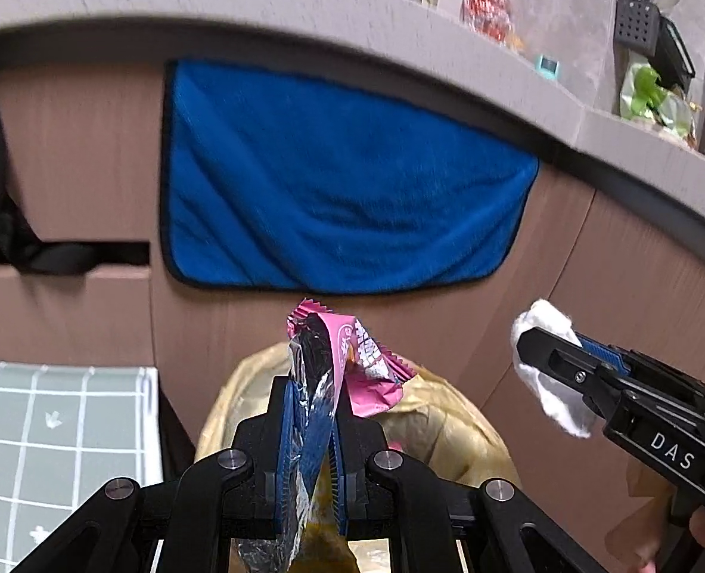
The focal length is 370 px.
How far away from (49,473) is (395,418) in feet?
1.061

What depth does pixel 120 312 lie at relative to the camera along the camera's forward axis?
0.253 metres

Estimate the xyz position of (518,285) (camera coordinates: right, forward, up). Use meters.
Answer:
(0.213, 0.436, 0.001)

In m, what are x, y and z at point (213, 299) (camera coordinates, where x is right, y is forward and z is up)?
(-0.113, 0.283, -0.010)

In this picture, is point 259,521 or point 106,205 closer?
point 259,521

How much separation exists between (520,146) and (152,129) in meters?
0.335

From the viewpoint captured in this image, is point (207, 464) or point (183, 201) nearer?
point (207, 464)

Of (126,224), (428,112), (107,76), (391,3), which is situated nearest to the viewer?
(107,76)

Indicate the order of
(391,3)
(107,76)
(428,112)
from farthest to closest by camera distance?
(428,112)
(391,3)
(107,76)

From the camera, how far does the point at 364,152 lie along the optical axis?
0.857 ft

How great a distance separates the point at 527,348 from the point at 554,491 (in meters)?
0.330

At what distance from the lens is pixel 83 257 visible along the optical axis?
218 mm

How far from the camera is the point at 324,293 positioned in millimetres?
318

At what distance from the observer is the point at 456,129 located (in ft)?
0.938

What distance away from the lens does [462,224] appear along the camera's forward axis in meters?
0.343

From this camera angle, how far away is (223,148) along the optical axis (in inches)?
8.46

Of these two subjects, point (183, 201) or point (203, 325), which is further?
point (203, 325)

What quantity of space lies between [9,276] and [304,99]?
0.265 metres

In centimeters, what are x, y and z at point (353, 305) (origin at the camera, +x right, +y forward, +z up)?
(0.1, 35.0, -1.8)

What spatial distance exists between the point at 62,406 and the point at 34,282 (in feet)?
0.336

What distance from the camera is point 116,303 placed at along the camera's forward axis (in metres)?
0.248

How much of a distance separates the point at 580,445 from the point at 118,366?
1.608 feet

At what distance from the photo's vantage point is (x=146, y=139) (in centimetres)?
19.9
